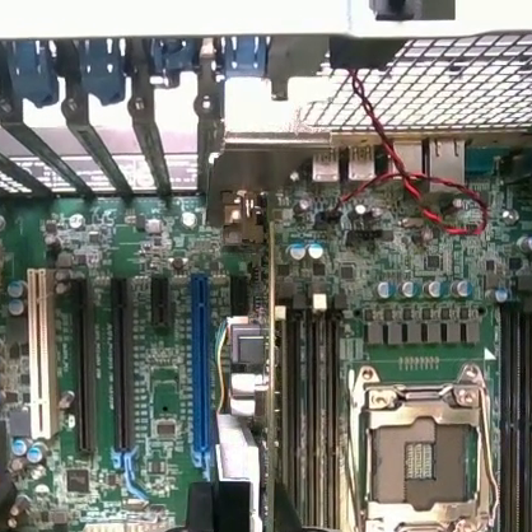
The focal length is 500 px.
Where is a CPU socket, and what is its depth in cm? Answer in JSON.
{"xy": [421, 477], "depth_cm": 26.6}
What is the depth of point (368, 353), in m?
0.265
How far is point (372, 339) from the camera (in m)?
0.260
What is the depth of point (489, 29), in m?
0.112
